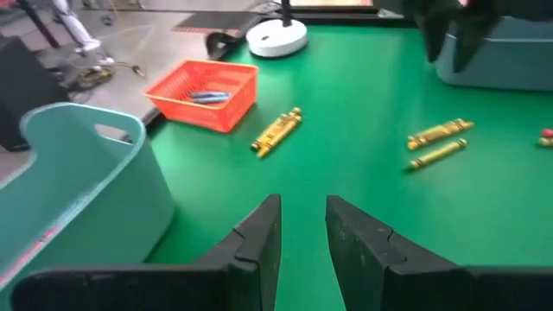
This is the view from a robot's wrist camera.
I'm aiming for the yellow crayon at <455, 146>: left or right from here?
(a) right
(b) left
a
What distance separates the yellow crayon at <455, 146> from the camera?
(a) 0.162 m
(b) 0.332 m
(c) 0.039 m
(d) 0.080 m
b
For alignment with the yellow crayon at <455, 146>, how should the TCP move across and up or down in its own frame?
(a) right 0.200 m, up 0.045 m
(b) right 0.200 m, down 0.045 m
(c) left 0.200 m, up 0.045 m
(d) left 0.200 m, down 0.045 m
b
